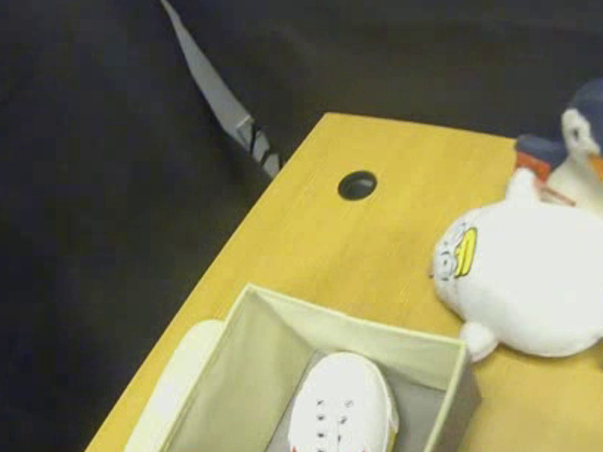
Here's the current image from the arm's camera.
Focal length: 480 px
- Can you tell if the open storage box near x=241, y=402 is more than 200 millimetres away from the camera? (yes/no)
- yes
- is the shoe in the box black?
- No, the shoe-like item in the box is white.
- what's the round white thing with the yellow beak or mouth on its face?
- It looks like a plush toy, maybe a bird.
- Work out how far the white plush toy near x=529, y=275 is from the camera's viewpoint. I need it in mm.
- 379 millimetres
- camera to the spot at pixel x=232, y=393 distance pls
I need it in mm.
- 412 millimetres
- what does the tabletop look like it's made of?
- It looks like light, yellowish wood or a wood-effect laminate.
